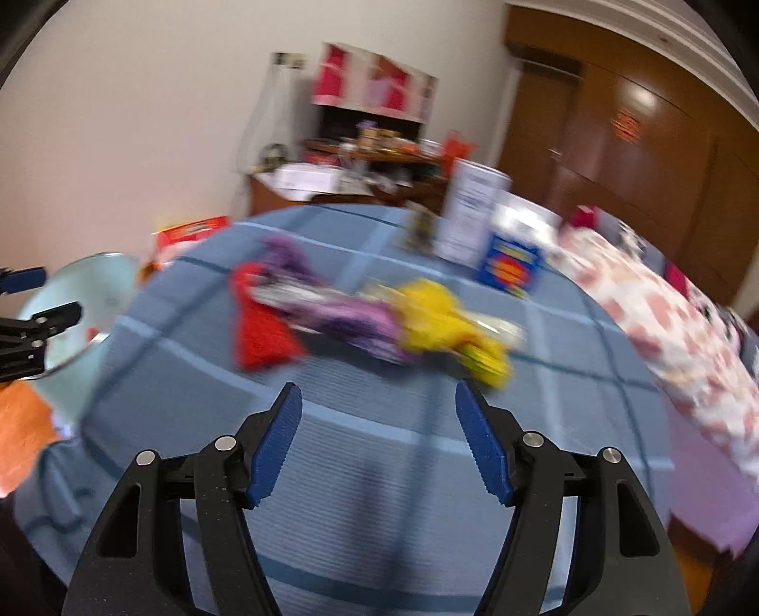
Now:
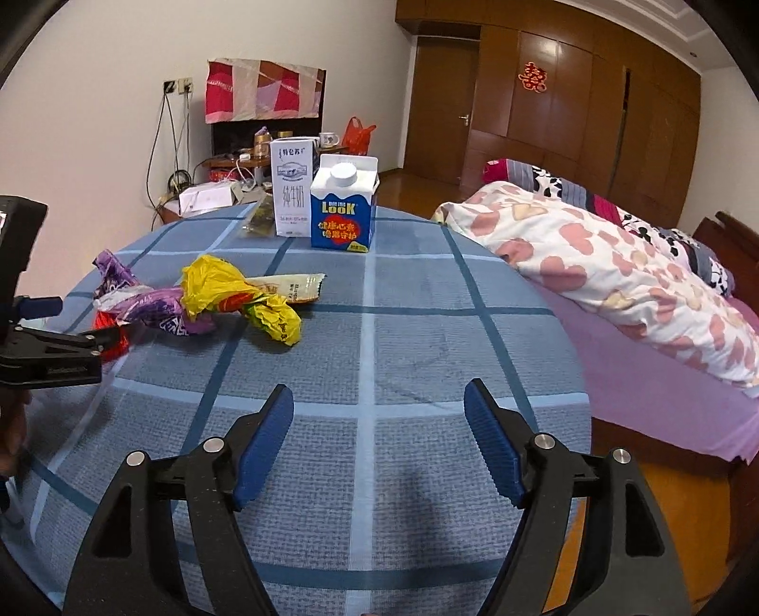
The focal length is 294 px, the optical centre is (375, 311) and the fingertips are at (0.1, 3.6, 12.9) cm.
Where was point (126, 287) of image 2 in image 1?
[306, 284]
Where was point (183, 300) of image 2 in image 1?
[408, 326]
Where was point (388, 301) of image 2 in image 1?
[558, 359]
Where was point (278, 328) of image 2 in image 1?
[497, 375]
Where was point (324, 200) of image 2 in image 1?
[505, 241]
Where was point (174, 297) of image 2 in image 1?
[378, 314]
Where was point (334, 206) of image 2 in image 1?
[510, 249]
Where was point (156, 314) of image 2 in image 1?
[356, 331]
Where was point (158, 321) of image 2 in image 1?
[349, 336]
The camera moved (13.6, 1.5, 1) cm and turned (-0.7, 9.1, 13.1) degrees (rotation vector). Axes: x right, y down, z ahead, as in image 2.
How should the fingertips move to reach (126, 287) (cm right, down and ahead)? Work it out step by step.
Same point in image 1: (306, 284)
Lens distortion: too large to triangulate
Depth by eye ~ 19.1 cm
Right of the camera ~ -22.2 cm
Down from the camera ~ -2.1 cm
From the fingertips = (right, down, depth) - fingertips = (-22.2, -2.1, 19.1) - (0.1, 3.6, 12.9) = (-22.3, -5.7, 6.2) cm
Between the fingers? no
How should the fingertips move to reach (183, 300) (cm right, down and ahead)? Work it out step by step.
Same point in image 1: (408, 326)
Lens distortion: too large to triangulate
Depth by eye ~ 18.2 cm
Right of the camera ~ -14.0 cm
Down from the camera ~ -0.8 cm
From the fingertips = (right, down, depth) - fingertips = (-14.0, -0.8, 18.2) - (0.1, 3.6, 12.9) = (-14.1, -4.4, 5.3) cm
Between the fingers? no
